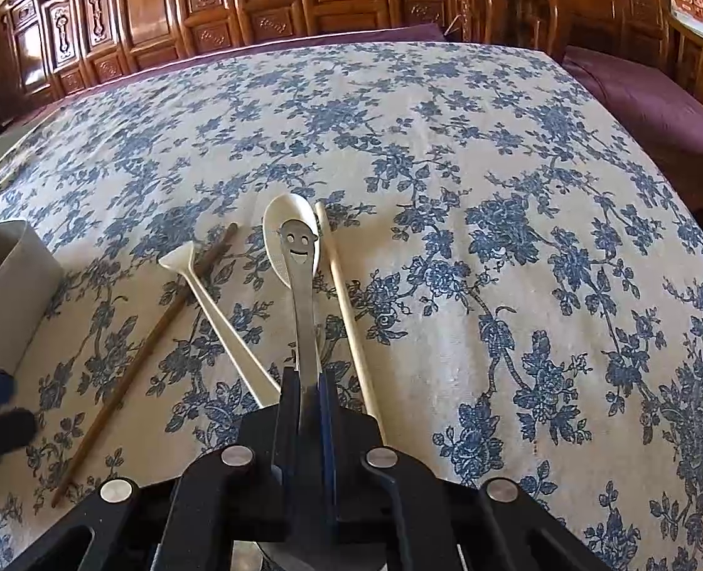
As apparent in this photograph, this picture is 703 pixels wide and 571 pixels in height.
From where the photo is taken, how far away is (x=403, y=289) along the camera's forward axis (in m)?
0.207

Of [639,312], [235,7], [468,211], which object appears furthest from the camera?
[235,7]

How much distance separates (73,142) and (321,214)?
46.3cm

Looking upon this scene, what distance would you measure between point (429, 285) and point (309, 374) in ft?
0.340

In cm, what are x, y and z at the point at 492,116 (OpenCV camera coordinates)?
(14.2, -16.4, 33.8)

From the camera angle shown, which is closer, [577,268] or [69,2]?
[577,268]

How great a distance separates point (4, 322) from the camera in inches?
6.90

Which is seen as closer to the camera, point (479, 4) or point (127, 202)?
point (127, 202)

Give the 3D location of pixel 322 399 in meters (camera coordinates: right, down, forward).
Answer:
(-0.008, 0.032, 0.107)

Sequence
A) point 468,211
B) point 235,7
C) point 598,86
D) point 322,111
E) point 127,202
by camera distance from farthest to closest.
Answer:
point 235,7
point 598,86
point 322,111
point 127,202
point 468,211

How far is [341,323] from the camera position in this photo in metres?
0.197

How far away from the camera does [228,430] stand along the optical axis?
16.1 centimetres

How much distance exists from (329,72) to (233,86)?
0.427 feet

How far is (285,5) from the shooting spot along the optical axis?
0.993m

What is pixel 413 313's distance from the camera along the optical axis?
0.647 feet

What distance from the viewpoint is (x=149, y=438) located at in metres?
0.158

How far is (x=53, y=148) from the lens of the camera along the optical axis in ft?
1.453

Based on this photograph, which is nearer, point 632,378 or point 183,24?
point 632,378

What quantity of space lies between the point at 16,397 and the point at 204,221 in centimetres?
18.5

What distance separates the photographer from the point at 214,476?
0.069 meters

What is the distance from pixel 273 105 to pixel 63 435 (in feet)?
1.223

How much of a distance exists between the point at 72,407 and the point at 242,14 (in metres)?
1.299

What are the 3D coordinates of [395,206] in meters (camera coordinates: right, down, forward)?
(0.030, -0.052, 0.253)
